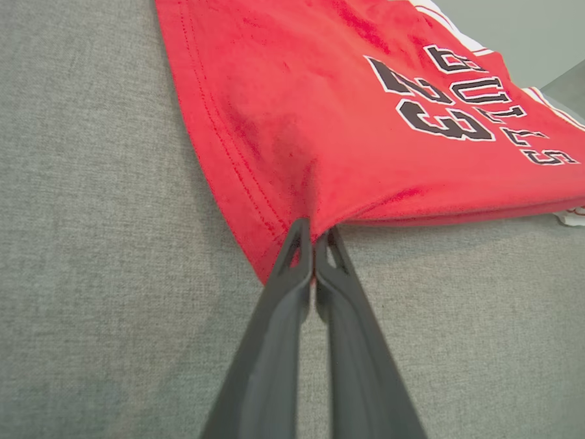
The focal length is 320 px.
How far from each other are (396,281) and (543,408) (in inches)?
6.24

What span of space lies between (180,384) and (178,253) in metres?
0.050

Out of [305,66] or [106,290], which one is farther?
[305,66]

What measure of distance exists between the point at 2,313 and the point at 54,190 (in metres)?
0.046

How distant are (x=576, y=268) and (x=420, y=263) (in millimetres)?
201

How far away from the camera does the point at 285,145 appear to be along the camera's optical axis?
0.145 meters

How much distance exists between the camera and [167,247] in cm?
13.1

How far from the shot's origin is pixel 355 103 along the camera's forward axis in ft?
0.606

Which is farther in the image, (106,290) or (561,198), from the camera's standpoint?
(561,198)

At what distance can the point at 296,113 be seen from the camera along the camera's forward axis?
0.156 meters

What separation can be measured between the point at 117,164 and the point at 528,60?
0.944 m

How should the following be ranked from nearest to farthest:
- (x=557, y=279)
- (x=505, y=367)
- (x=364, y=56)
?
(x=505, y=367)
(x=364, y=56)
(x=557, y=279)

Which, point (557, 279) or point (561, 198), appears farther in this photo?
point (557, 279)

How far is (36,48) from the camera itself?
0.136 m

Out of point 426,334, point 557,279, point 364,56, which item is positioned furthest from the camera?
point 557,279

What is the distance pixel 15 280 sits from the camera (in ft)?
0.354

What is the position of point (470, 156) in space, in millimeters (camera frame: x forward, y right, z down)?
(202, 117, -41)

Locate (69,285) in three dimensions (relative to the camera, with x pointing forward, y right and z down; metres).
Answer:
(0.114, -0.079, 0.024)

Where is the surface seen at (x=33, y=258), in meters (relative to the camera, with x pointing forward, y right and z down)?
(0.112, -0.091, 0.014)

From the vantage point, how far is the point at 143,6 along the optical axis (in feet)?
0.551

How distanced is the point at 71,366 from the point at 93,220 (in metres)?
0.052

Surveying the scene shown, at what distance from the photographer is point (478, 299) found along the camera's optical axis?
0.652 ft

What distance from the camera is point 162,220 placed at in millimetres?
133
